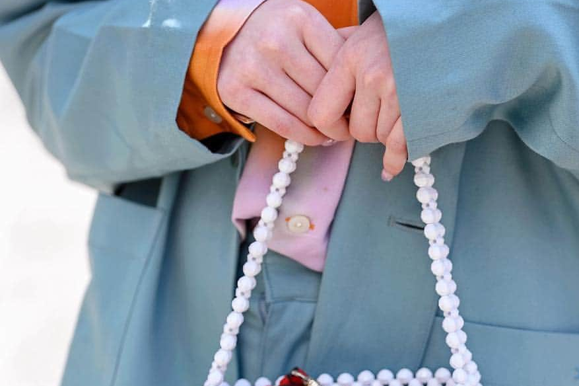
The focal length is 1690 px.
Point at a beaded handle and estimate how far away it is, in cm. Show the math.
Location: (265, 236)
Edges: (238, 279), (447, 250)
Size in the image = sqrt((447 - 238)^2 + (279 - 250)^2) = 211 px
True size ≈ 14.3 cm
Depth = focal length * true size / size in the image = 1690 * 14.3 / 211 = 114.5 cm
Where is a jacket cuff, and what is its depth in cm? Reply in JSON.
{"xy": [208, 57], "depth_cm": 116.5}
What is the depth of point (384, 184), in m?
1.185
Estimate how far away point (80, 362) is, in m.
1.304
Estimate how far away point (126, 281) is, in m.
1.263
